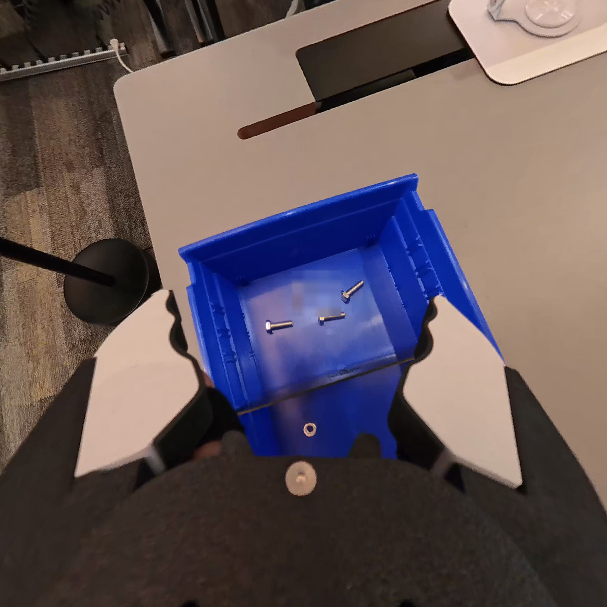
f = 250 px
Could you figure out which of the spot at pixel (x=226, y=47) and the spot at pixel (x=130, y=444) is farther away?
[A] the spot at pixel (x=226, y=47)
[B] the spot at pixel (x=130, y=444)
A

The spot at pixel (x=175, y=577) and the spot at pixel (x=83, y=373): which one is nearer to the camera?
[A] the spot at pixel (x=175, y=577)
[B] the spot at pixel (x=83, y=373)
A

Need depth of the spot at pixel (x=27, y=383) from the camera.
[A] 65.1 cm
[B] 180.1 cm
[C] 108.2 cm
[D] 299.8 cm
C

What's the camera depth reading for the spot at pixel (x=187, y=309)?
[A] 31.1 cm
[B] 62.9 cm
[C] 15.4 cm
A

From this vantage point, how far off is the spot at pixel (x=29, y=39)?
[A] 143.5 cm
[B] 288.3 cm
A

